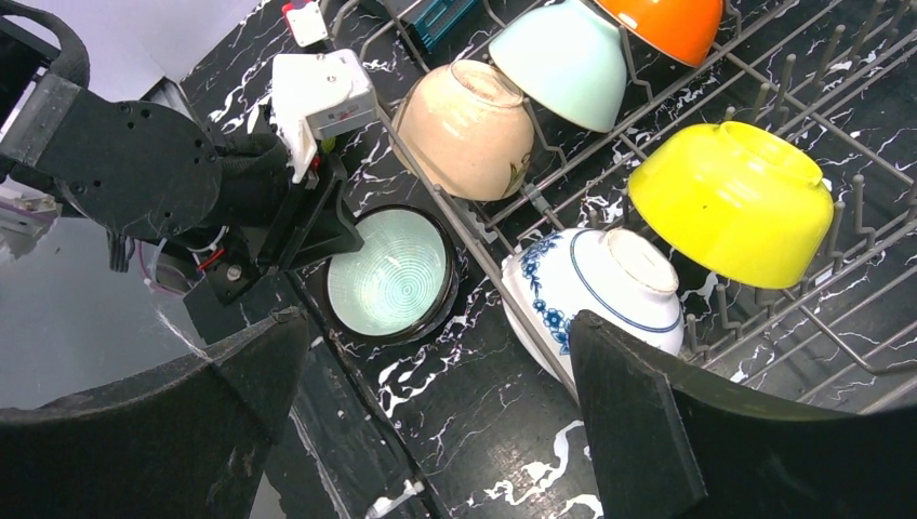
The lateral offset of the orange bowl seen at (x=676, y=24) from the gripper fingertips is 0.166 metres to the right.
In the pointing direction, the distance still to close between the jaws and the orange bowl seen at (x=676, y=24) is 0.258 metres.
